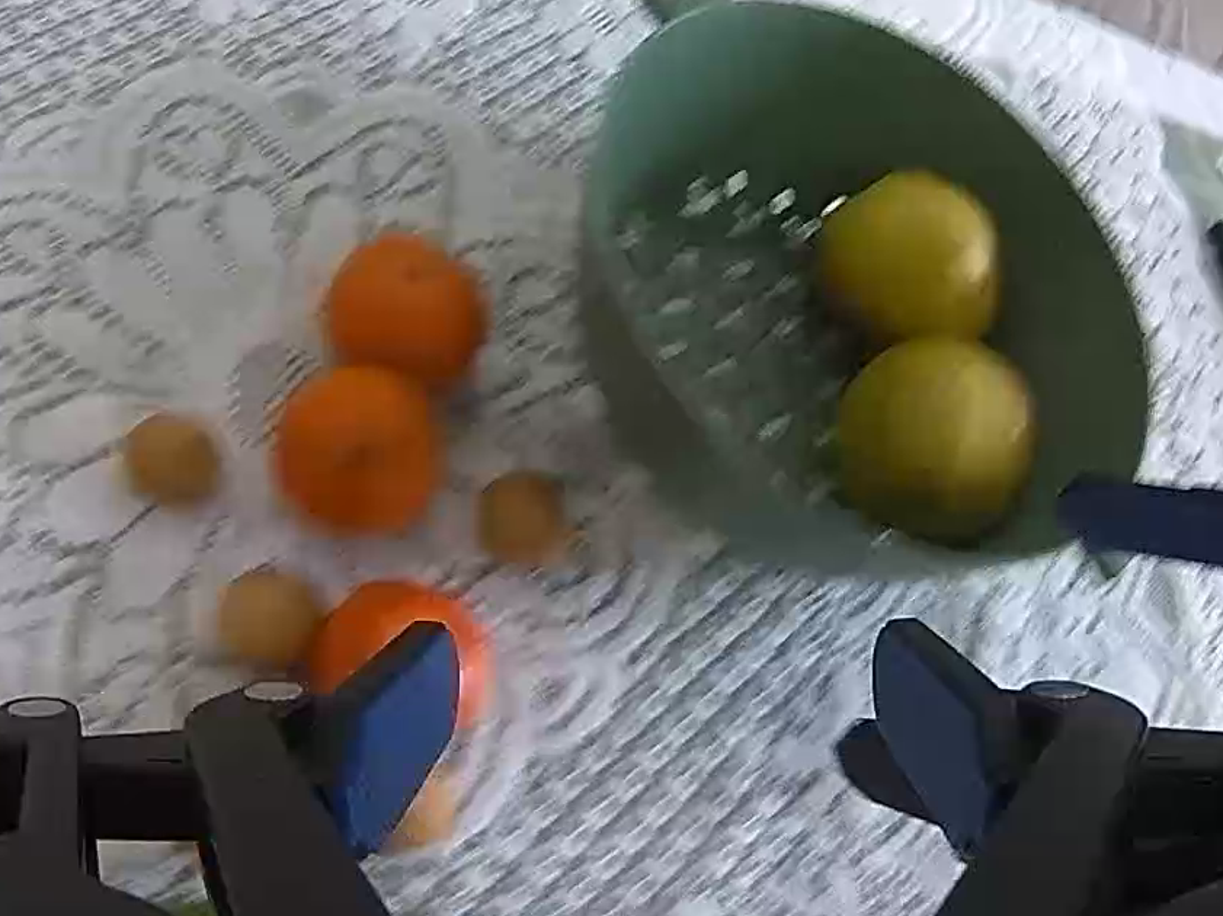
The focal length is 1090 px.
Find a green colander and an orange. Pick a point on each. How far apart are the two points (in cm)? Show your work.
Green colander: at (751, 112), depth ≈ 37.2 cm
Orange: at (405, 303), depth ≈ 29.1 cm
Offset across the image ≈ 12.5 cm
Depth offset = 37.2 − 29.1 = 8.1 cm
Distance = √(offset across the image² + depth offset²) = √(12.5² + 8.1²) = 14.9 cm
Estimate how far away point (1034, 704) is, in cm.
10.2
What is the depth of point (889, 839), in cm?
31.3
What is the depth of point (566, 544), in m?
0.300
